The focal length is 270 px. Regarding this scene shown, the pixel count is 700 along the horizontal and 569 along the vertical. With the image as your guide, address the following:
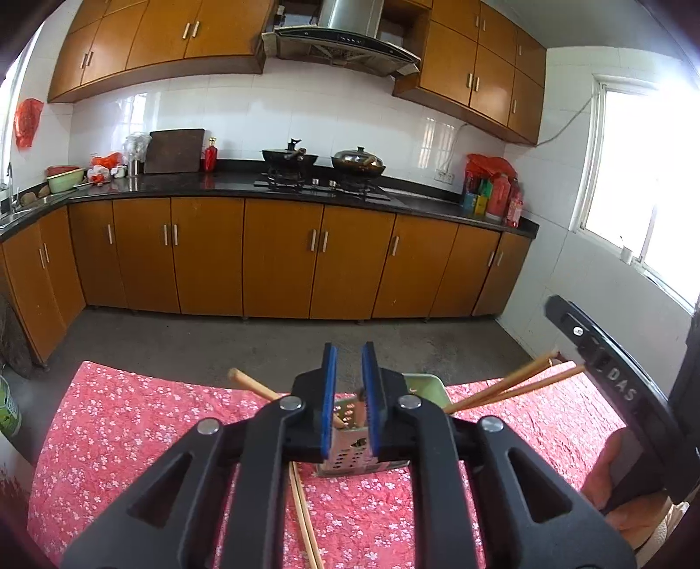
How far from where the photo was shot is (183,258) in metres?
1.131

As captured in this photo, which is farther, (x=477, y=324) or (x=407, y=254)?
(x=477, y=324)

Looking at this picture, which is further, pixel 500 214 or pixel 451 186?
pixel 451 186

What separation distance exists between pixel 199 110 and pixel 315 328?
5.071 ft

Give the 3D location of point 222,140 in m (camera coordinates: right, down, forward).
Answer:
(-0.784, -0.895, 1.351)

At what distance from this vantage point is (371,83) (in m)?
1.377

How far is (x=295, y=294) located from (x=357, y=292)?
13.12 inches

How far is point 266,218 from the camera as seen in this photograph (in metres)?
1.154

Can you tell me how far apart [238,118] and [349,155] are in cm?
75.6

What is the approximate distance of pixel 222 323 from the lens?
1.377m

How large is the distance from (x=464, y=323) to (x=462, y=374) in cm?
56.7

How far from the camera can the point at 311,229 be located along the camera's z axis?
123.2cm

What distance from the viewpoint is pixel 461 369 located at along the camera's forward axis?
1.389 m

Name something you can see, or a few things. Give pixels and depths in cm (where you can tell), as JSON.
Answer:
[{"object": "red floral tablecloth", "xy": [131, 429]}, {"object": "perforated metal utensil holder", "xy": [350, 458], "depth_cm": 25.0}]

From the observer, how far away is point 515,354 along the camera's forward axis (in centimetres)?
158.2

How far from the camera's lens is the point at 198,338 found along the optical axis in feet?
4.020

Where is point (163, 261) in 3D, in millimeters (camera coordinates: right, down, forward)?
(-924, -123, 1107)

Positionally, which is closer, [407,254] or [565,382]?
[565,382]
